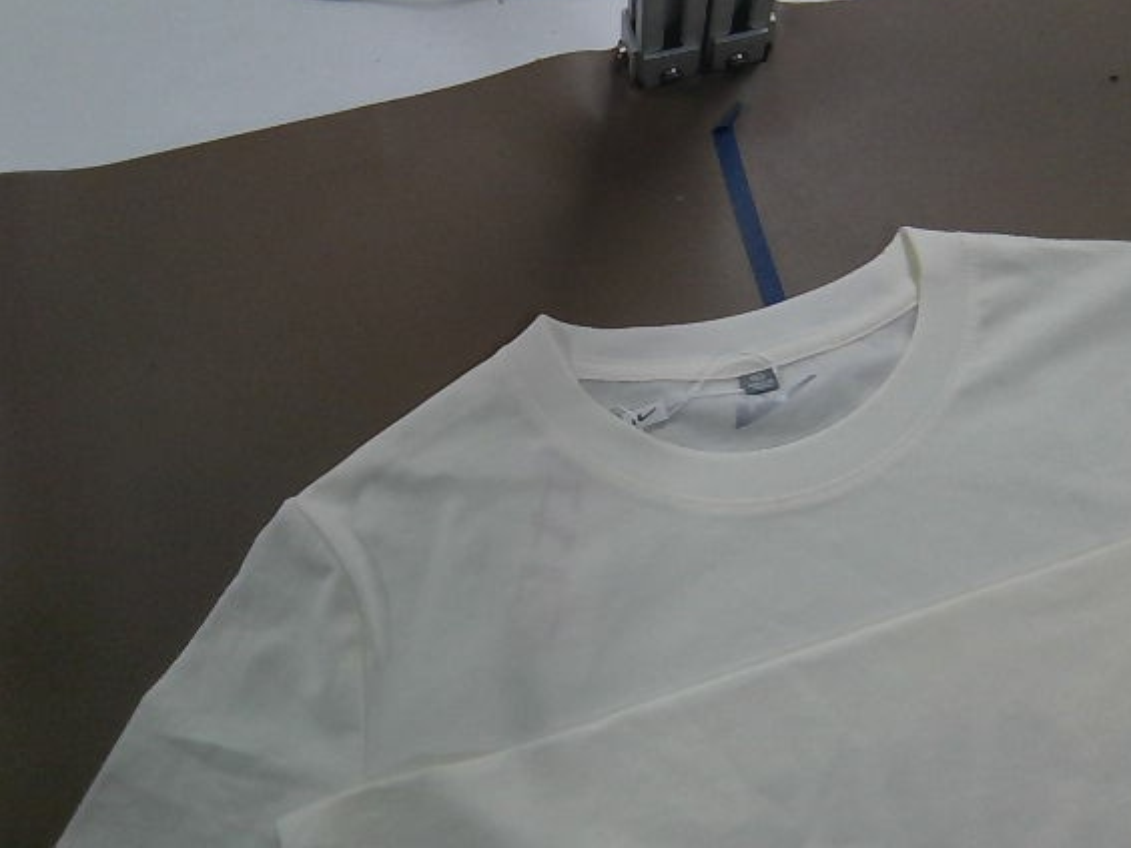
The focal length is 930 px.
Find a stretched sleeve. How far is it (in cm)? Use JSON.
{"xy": [247, 732], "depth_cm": 35.8}
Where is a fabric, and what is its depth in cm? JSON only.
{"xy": [813, 568], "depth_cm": 36.4}
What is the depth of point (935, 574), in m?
0.360
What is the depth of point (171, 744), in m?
0.359
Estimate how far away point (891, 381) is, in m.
0.390
